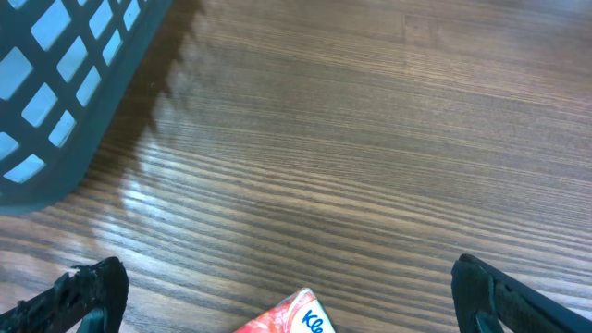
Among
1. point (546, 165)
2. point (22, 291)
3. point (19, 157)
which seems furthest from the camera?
point (546, 165)

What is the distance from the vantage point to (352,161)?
9.53 inches

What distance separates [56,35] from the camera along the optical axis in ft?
0.507

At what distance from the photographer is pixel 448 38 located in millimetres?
325

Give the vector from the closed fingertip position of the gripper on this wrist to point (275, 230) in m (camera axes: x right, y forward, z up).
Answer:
(-0.014, 0.116, -0.011)

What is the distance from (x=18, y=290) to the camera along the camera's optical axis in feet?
0.592

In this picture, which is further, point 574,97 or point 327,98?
point 574,97

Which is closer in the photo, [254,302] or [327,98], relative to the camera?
[254,302]

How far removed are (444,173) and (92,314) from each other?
0.799 feet

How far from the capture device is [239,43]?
0.294 meters

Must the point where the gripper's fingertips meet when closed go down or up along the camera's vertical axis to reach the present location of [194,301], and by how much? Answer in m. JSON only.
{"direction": "down", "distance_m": 0.050}

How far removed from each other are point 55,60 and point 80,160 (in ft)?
0.242

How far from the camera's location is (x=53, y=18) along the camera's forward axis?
15.0 centimetres

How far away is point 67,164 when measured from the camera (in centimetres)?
19.3

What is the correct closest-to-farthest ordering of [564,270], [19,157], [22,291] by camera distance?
[19,157] → [22,291] → [564,270]

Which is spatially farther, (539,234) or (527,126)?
(527,126)

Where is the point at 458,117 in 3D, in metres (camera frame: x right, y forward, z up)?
(0.148, 0.274, 0.046)

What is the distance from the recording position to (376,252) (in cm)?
21.0

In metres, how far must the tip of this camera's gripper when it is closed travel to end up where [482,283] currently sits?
0.052

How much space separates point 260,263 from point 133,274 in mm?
119

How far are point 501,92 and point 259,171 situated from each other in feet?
0.824

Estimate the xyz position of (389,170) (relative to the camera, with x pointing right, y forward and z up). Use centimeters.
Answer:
(7.5, 24.1, -0.2)

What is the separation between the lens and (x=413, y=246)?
0.214 metres

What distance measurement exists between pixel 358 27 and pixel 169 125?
22.0 cm

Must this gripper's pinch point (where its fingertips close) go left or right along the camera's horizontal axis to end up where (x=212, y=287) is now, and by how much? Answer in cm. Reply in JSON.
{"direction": "left", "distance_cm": 5.3}

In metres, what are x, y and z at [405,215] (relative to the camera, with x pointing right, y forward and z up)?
(0.081, 0.224, -0.036)

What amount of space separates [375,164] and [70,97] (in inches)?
8.34
